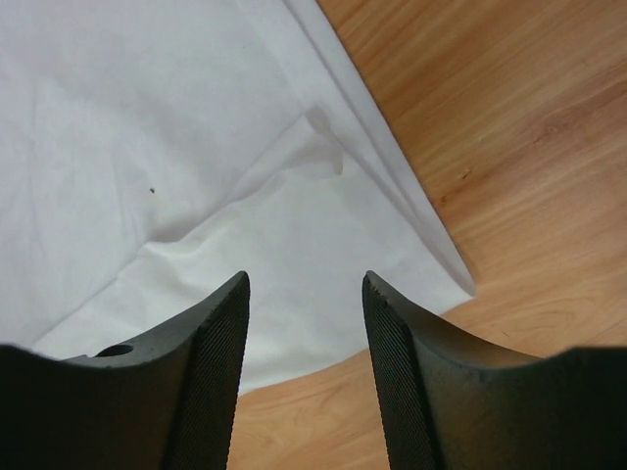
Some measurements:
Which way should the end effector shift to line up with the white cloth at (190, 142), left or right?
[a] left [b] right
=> a
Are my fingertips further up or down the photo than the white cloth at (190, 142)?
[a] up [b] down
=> b
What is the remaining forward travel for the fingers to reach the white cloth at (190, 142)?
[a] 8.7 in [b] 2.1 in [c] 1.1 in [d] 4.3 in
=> d
